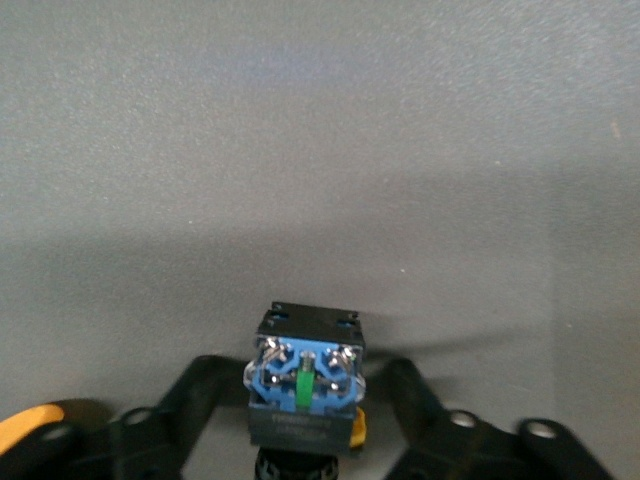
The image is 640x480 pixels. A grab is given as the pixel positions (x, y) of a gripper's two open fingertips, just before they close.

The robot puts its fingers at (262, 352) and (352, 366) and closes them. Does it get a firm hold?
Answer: No

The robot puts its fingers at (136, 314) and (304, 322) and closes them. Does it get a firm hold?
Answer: No

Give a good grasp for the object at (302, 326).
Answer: [[222, 365], [391, 378]]

